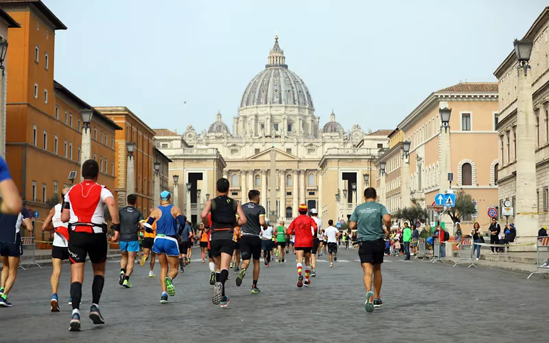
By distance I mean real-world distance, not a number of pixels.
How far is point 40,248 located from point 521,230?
103 feet

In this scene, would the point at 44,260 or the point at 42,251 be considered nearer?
the point at 44,260

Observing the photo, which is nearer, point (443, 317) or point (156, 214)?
point (443, 317)

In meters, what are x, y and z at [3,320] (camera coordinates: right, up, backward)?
(-3.32, -1.82, -11.11)

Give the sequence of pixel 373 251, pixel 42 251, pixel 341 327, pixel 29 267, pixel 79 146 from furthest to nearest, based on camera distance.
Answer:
pixel 79 146 > pixel 42 251 > pixel 29 267 > pixel 373 251 > pixel 341 327

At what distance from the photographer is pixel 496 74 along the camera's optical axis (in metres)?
63.3

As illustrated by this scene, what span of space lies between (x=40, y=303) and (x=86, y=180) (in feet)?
14.0

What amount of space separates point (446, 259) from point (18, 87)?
2818cm

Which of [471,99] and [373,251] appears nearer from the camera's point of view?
[373,251]

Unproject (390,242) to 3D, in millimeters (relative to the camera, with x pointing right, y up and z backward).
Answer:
(6589, -4023, -51281)

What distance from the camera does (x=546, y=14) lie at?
152 ft

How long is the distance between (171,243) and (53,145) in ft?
148

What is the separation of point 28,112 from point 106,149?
75.7 feet

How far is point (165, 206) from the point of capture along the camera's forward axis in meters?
14.5

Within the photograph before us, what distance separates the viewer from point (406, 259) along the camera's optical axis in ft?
125

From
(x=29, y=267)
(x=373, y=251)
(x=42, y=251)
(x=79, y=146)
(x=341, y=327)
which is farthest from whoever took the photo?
(x=79, y=146)

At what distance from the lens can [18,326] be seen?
409 inches

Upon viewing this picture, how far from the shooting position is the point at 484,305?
42.8 ft

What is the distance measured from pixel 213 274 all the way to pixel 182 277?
540 centimetres

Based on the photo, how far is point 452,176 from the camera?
38.4 metres

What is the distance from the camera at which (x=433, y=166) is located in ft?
254

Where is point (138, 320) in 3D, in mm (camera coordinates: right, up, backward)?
(-1671, -1832, -11164)

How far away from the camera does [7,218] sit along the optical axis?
42.8ft
